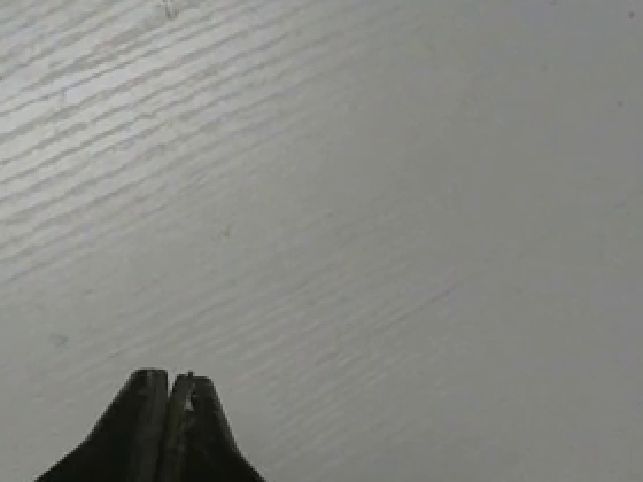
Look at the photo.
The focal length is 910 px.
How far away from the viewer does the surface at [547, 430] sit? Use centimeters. Roughly 27.1 cm from the viewpoint.
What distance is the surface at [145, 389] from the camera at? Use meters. Depth: 0.131 m.
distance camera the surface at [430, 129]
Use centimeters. Looks like 27.2 cm.
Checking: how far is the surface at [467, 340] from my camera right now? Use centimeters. Around 26.8 cm.
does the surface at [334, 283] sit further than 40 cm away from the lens No.
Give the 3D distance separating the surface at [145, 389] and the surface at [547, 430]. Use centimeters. It comes to 17.0 cm.
